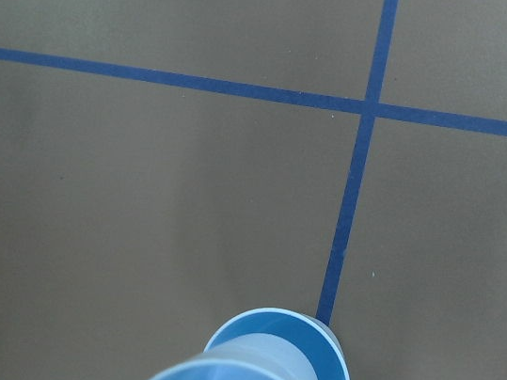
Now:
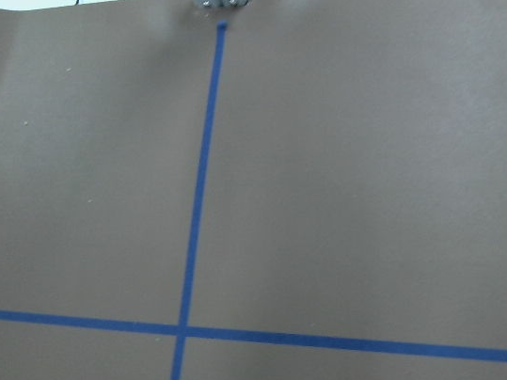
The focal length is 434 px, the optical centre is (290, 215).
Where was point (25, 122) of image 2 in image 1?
out of view
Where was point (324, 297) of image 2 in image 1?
out of view
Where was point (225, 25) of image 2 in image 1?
out of view
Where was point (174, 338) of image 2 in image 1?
[359, 115]
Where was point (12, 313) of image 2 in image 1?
[120, 68]
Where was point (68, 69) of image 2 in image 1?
out of view
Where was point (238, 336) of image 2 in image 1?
[454, 122]
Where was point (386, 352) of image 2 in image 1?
out of view
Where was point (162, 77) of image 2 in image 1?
out of view
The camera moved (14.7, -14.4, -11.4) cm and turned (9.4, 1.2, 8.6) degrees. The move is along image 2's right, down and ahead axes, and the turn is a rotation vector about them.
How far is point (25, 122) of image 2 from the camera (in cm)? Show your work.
In image 1: out of view, so can't triangulate
Estimated depth ≈ 53.8 cm
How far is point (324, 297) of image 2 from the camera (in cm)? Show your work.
In image 1: out of view, so can't triangulate
Estimated depth ≈ 40.9 cm
